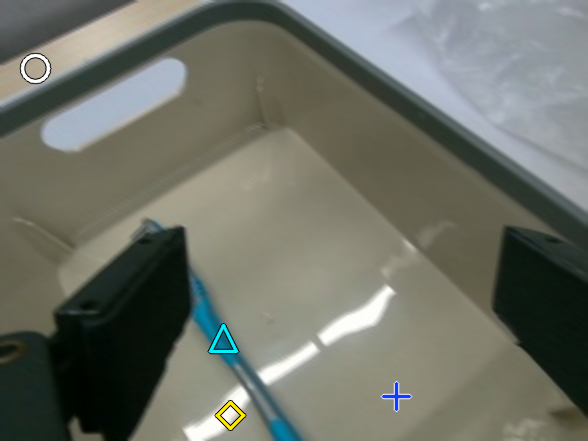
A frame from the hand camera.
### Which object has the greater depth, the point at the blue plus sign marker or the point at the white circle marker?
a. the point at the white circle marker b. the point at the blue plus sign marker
a. the point at the white circle marker

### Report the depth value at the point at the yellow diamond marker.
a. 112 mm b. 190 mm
b. 190 mm

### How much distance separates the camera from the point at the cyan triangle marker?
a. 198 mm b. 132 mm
a. 198 mm

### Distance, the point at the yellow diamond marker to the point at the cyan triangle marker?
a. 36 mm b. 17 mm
a. 36 mm

